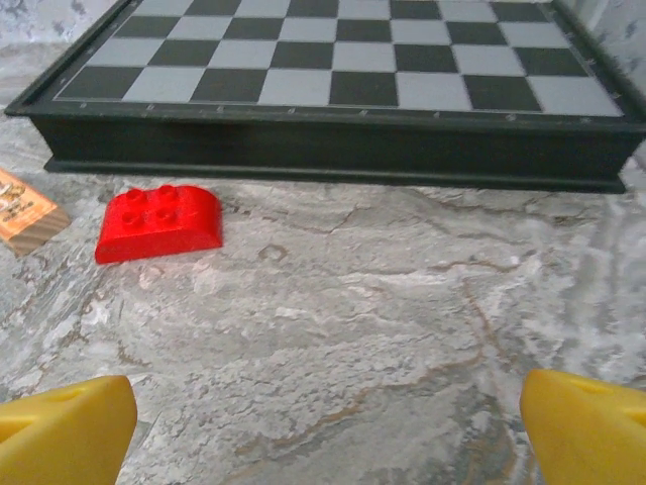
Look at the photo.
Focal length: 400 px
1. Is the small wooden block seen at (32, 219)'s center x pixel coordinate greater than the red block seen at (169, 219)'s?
no
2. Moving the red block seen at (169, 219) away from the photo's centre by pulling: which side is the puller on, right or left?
left
